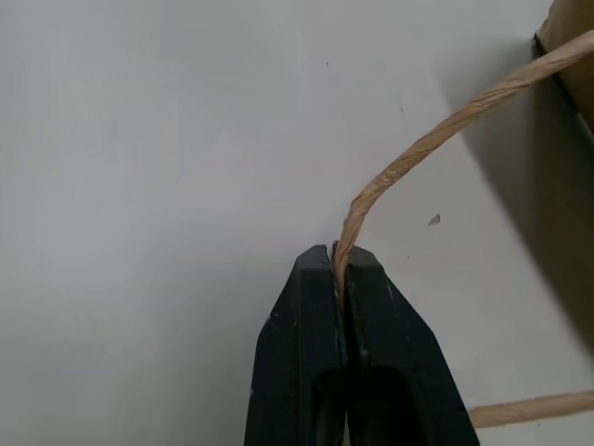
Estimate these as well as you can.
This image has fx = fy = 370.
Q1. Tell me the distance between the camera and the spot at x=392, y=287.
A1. 3.0 inches

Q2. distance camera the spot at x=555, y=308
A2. 4.3 inches

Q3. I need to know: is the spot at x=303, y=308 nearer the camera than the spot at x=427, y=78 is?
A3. yes

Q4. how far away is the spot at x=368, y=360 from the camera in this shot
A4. 2.3 inches

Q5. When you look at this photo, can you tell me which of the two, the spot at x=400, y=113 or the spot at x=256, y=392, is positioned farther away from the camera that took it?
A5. the spot at x=400, y=113

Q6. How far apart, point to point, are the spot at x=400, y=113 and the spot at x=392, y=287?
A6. 2.6 inches

